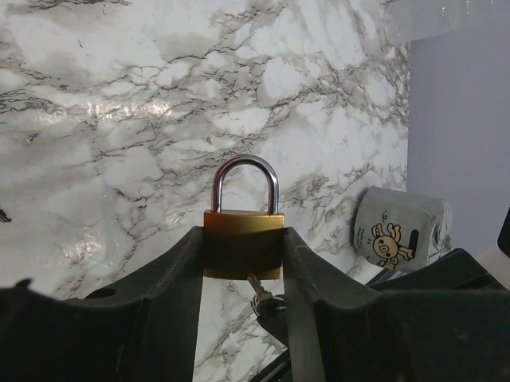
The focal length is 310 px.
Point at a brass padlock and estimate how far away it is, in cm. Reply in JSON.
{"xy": [243, 247], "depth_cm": 13.9}
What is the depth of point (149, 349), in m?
0.066
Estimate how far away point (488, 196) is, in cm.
57.9
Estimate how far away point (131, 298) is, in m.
0.070
